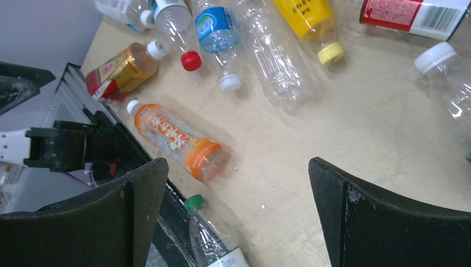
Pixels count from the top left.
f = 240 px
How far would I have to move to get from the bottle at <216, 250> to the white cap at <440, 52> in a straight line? 14.0 inches
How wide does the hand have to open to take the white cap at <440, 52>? 0.7 inches
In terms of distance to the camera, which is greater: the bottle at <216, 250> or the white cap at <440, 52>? the bottle
